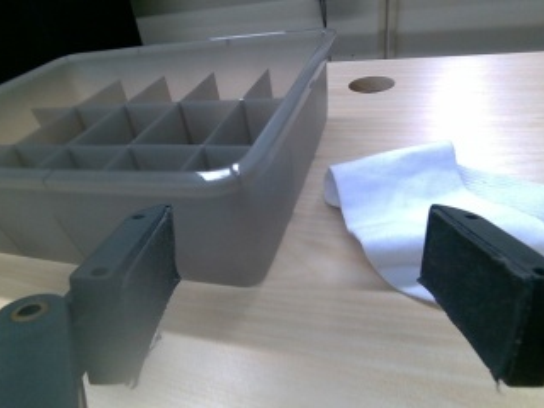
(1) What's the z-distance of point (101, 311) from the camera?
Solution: Its depth is about 6.7 cm.
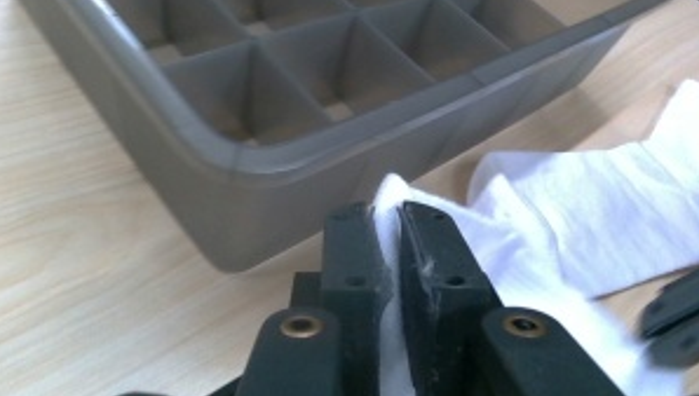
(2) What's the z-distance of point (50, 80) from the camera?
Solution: Its depth is about 23.3 cm.
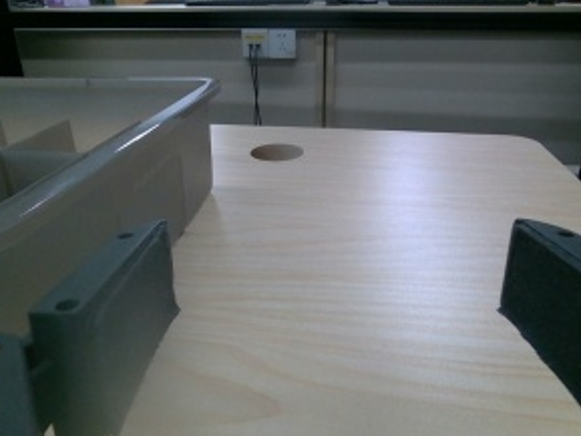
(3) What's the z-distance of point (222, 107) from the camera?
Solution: Its depth is about 142.4 cm.
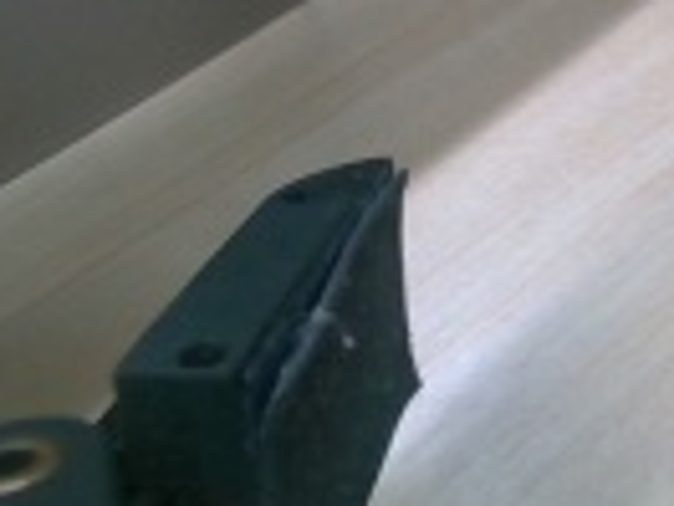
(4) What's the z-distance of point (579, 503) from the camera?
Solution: Its depth is about 13.4 cm.
